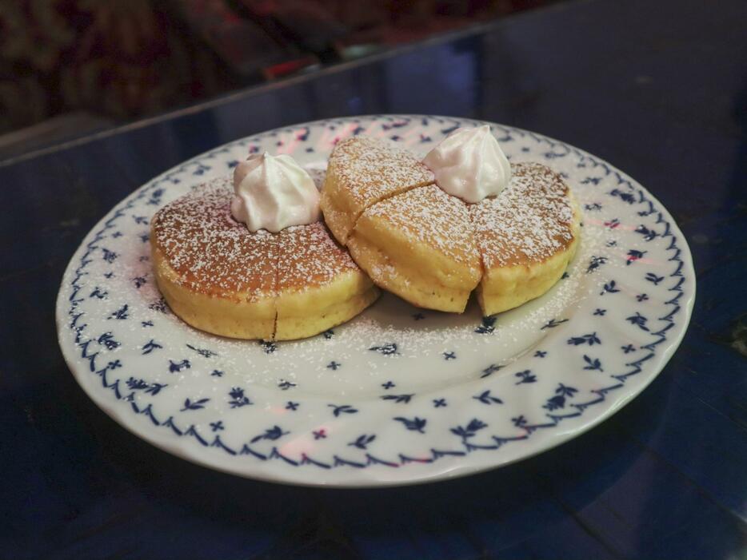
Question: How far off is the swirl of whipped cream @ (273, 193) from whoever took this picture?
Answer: 42.0 cm

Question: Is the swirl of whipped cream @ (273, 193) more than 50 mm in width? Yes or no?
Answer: no

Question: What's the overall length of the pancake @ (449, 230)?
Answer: 10.3 cm

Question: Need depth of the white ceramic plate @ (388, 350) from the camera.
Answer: 40.6 cm

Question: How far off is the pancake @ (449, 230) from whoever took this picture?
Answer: 40.8 cm

